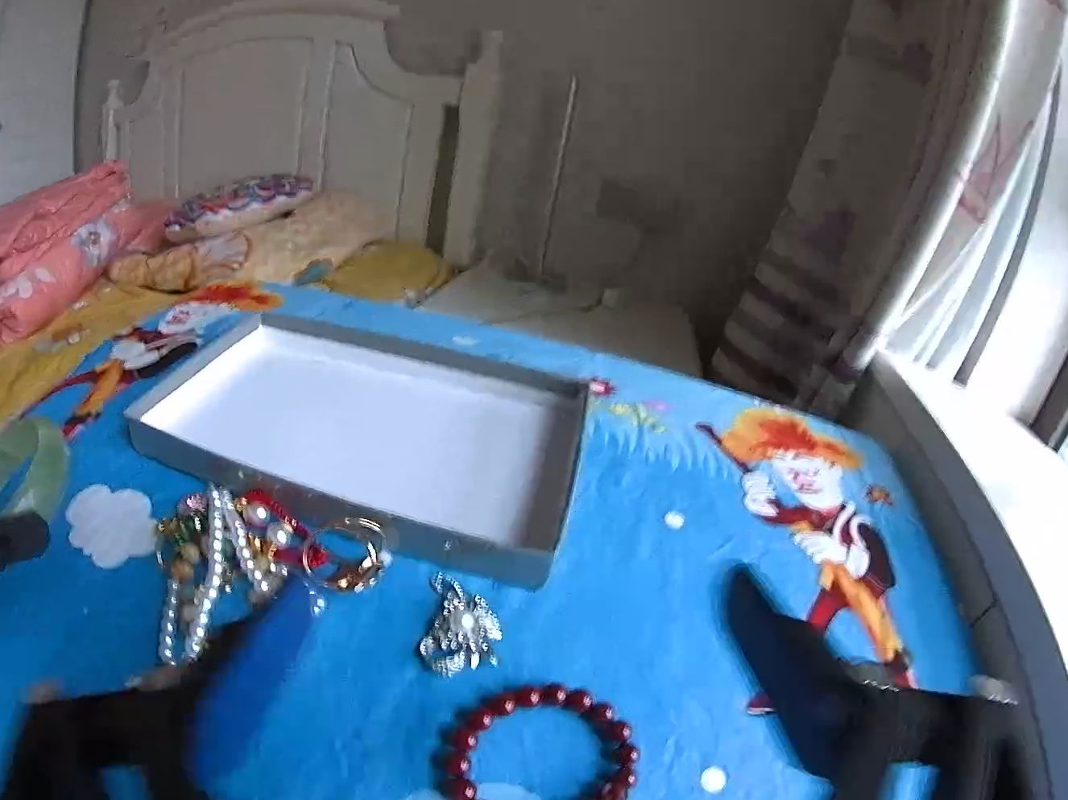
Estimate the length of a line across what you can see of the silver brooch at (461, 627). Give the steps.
Physical size ≈ 3.3 cm
Edges: (433, 622), (501, 636)
Size in the image = √((501 - 433)² + (636 - 622)²) = 69 px
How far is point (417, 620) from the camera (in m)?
0.228
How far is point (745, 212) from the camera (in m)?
0.954
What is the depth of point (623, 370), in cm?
46.1
